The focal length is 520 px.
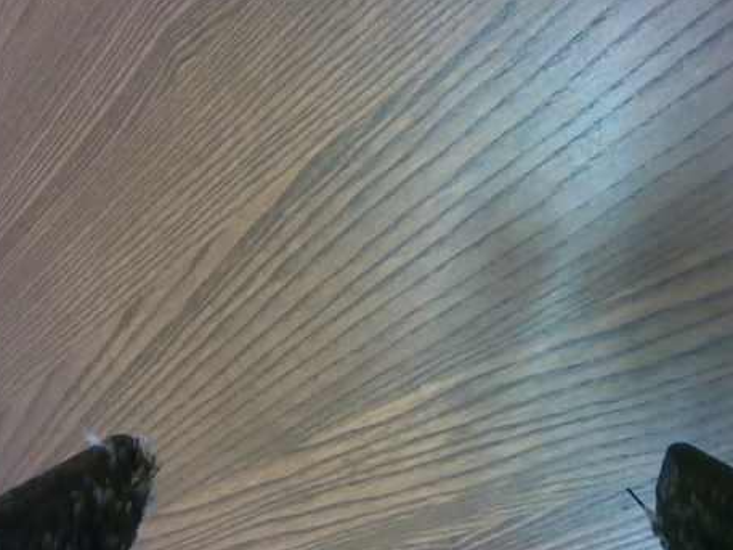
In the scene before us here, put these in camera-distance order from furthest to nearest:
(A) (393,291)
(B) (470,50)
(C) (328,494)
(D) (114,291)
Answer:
(D) (114,291) > (C) (328,494) > (A) (393,291) > (B) (470,50)

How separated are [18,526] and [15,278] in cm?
36.5

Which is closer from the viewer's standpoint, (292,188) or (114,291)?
(292,188)

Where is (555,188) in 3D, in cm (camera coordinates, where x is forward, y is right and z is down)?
(20.0, 7.5, -3.4)

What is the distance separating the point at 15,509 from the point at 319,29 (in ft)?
0.716

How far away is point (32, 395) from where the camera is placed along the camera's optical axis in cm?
39.3

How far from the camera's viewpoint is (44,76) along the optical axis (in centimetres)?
32.4

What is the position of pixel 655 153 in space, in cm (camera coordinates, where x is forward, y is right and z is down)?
(18.2, 10.6, -4.5)

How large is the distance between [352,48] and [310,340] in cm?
14.0

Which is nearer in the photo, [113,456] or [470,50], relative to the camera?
[113,456]

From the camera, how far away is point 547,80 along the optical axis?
7.66 inches

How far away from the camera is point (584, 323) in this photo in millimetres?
204

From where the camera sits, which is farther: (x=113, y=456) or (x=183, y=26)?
(x=183, y=26)

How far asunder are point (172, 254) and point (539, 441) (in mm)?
218

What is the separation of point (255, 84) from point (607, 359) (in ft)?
0.667

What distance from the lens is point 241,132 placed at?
0.870 ft

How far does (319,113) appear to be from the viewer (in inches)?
9.54

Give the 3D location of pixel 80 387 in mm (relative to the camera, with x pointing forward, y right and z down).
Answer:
(364, -191, 76)

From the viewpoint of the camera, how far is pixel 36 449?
0.404m

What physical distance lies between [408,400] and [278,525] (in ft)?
0.406

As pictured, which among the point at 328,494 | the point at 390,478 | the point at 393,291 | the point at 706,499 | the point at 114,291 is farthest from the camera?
the point at 114,291

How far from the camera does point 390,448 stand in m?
0.259

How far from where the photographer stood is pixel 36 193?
34.7cm
